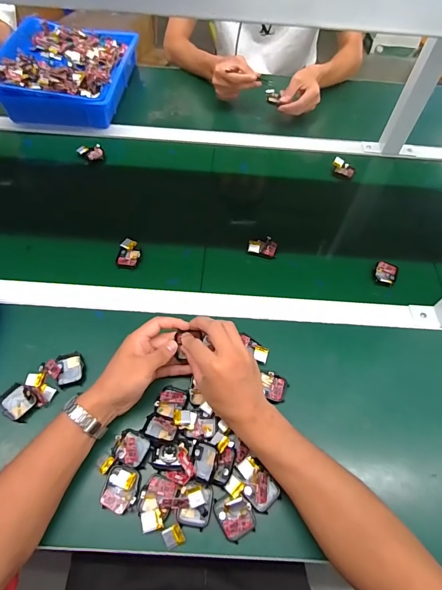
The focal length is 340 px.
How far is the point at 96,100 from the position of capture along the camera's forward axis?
0.719 m

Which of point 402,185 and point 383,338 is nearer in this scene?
point 383,338

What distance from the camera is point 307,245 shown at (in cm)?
119.2

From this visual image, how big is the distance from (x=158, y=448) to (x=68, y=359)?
0.580 feet

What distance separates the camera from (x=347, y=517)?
336 millimetres

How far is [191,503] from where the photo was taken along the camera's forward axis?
384 mm

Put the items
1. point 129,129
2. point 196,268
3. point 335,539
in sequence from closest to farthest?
point 335,539, point 196,268, point 129,129

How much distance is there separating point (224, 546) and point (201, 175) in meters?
1.093

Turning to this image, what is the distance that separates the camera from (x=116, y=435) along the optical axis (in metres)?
0.425

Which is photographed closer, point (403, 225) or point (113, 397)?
point (113, 397)

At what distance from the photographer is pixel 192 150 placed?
743 mm

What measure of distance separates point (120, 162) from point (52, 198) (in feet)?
2.354

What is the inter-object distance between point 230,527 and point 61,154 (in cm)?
73.8

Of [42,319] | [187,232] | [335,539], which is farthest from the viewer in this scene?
[187,232]

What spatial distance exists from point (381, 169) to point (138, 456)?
77.5 centimetres

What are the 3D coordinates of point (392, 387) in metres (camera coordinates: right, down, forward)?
(0.235, 0.127, 0.472)

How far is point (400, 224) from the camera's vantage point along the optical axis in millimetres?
813

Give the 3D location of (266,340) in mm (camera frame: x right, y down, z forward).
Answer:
(68, 68, 508)

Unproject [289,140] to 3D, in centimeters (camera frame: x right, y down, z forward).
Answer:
(15.1, -34.3, 76.8)

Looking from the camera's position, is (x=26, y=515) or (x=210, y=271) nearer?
(x=26, y=515)

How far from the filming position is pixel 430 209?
0.767 meters

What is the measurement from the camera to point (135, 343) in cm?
42.7

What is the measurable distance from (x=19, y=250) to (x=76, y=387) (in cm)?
27.5
